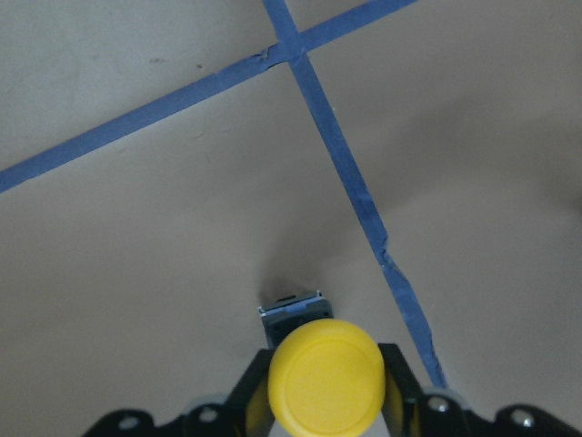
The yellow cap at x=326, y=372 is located 0.8 in from the end effector's fingertips.
